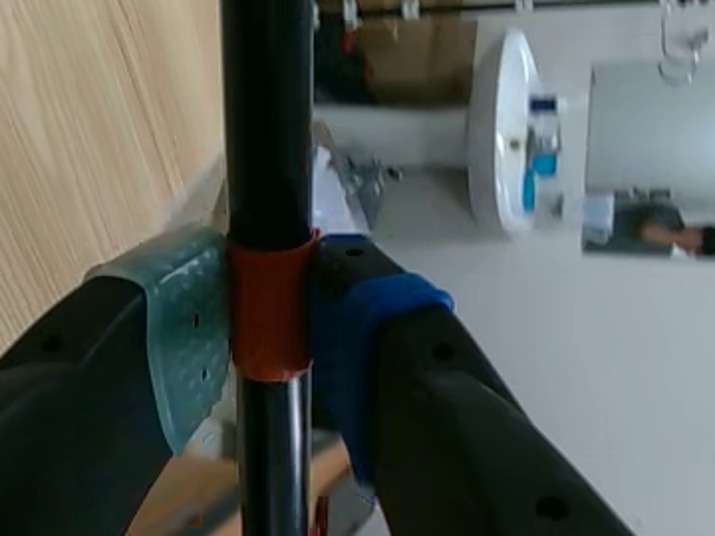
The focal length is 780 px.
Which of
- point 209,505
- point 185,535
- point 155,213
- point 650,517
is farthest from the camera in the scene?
point 650,517

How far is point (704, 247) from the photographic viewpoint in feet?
7.110

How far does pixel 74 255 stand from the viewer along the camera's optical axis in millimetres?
394

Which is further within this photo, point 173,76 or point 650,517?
point 650,517

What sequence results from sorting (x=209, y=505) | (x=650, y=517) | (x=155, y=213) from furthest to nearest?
(x=650, y=517)
(x=209, y=505)
(x=155, y=213)

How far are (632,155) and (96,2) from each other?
2.073 m

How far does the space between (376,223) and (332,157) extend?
1.079 ft

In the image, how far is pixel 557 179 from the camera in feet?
7.473

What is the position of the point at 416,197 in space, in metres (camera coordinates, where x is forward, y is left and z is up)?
(2.401, -0.179, 0.219)

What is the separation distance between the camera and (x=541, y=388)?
224.5cm

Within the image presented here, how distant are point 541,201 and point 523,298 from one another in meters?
0.290

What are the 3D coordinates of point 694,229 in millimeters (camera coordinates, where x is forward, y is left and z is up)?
(2180, -939, 109)

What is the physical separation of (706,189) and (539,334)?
617 mm

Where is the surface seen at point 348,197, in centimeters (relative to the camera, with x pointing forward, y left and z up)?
(221.4, 2.7, 20.2)

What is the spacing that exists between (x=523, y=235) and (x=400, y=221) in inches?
14.74

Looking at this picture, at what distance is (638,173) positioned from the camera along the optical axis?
2231 mm

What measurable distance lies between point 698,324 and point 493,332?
55.8 cm

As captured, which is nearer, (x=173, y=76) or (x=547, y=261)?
(x=173, y=76)

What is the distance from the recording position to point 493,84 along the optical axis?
198.5 centimetres

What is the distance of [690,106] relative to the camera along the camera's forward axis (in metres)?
2.203

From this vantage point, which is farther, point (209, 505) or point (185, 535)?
point (209, 505)

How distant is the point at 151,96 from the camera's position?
0.450m

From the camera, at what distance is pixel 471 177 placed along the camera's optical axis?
6.890ft
